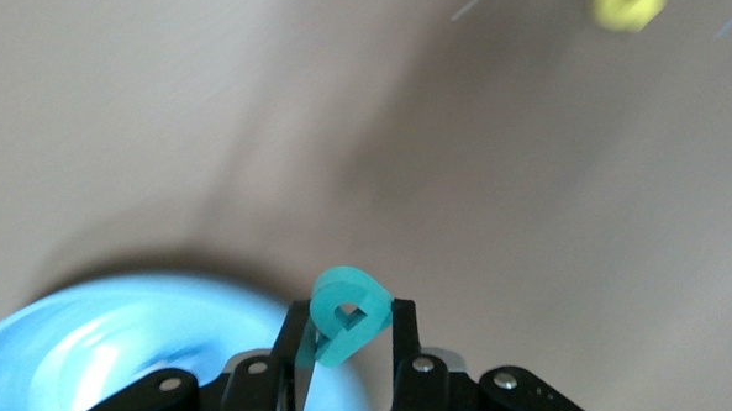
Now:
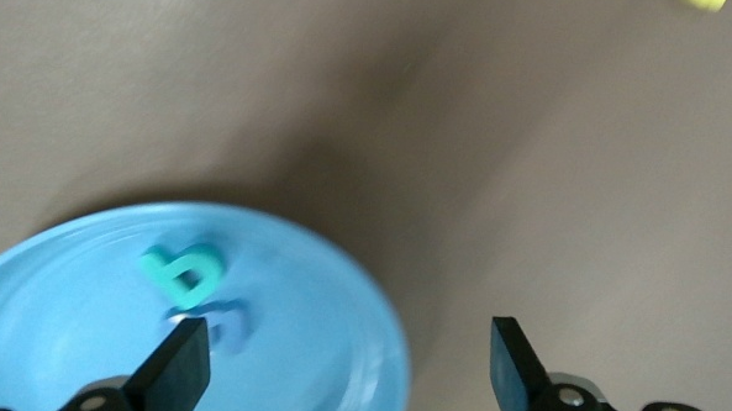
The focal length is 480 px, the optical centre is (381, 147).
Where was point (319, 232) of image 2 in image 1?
[254, 290]
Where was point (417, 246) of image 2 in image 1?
hidden
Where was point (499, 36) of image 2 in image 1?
[397, 90]
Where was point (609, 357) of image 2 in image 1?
[587, 389]
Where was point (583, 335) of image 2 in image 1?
[552, 368]
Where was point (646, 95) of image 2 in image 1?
[580, 126]
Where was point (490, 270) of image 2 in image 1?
[435, 313]
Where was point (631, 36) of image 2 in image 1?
[550, 68]
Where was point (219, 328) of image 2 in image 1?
hidden
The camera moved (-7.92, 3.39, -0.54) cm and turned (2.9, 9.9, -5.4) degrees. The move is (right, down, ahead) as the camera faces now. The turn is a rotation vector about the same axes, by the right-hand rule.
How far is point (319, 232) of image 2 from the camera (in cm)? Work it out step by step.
Same point in image 1: (254, 290)
Lens distortion: small
Without the rotation = (254, 290) rotated by (-2.9, -9.9, 5.4) degrees = (141, 310)
Shift in x = 141 − 319 = -178 px
Pixels from centre = 141 − 381 = -240 px
Depth = (focal length × move right − pixels from centre × move ahead) / shift = (480 × (-7.92) − (-240) × (-0.54)) / (-178) = (-3801.6 − 129.6) / (-178) = -3931.2 / (-178) = 22.1 cm
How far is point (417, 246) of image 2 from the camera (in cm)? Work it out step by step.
Same point in image 1: hidden, so can't triangulate
Depth by eye ≈ 23.3 cm
